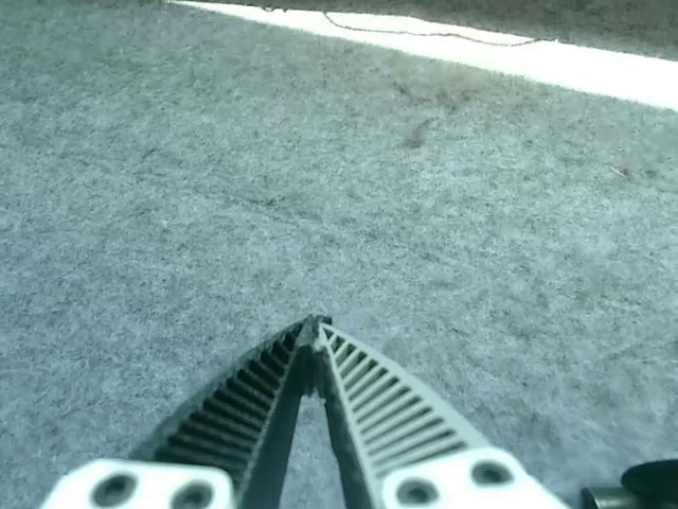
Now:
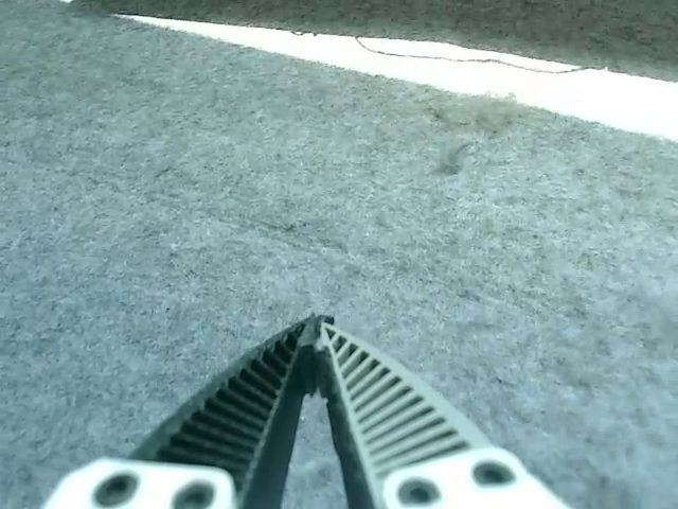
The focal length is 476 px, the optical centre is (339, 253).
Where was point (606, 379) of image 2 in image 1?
[542, 329]
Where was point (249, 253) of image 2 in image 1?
[234, 227]
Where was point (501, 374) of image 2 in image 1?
[457, 325]
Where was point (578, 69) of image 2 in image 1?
[532, 41]
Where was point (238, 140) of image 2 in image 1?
[218, 119]
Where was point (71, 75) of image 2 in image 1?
[50, 57]
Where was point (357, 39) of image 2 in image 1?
[325, 14]
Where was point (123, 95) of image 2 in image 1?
[103, 77]
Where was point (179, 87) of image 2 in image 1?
[156, 67]
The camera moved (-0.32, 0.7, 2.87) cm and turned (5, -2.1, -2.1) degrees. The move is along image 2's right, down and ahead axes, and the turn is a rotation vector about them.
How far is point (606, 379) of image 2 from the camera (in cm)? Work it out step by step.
Same point in image 1: (542, 329)
Lens distortion: small
Without the rotation = (542, 329) rotated by (-5, 2.1, 2.1) degrees = (563, 382)
Parallax in x = 563 - 606 = -43 px
Pixels from centre = 563 - 339 = 224 px
Depth = (focal length * move right - pixels from centre * move ahead) / parallax = (476 * (-0.32) - 224 * 2.87) / (-43) = (-152.32 - 642.88) / (-43) = -795.2 / (-43) = 18.5 cm
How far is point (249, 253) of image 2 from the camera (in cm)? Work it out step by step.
Same point in image 1: (234, 227)
Lens distortion: small
Without the rotation = (234, 227) rotated by (-5, 2.1, 2.1) degrees = (253, 265)
Parallax in y = 265 - 253 = 12 px
Pixels from centre = 265 - 253 = 12 px
Depth = (focal length * move down - pixels from centre * move ahead) / parallax = (476 * 0.7 - 12 * 2.87) / 12 = (333.2 - 34.44) / 12 = 298.76 / 12 = 24.9 cm
